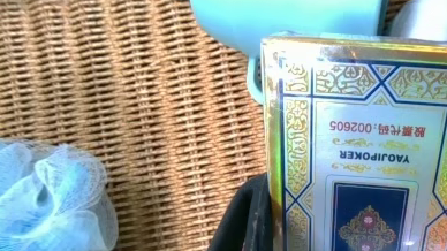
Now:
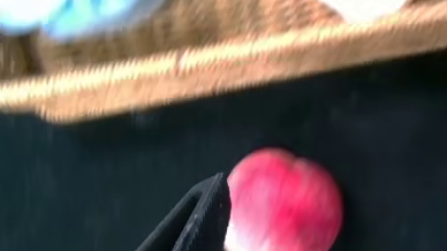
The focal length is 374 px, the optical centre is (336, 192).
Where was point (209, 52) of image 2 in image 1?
out of view
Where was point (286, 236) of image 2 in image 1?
out of view
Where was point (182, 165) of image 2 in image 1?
out of view
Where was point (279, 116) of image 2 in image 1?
out of view
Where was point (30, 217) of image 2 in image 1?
out of view
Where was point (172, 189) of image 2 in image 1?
out of view
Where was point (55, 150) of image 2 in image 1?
out of view
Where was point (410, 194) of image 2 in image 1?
out of view
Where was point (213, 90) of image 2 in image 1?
out of view
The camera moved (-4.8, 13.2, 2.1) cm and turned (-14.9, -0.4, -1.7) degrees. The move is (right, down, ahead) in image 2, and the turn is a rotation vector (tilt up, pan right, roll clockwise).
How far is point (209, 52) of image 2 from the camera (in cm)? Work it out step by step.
In image 1: out of view, so can't triangulate
Depth ≈ 16.5 cm
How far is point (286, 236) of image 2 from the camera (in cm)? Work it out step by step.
In image 1: out of view, so can't triangulate
Depth ≈ 17.8 cm
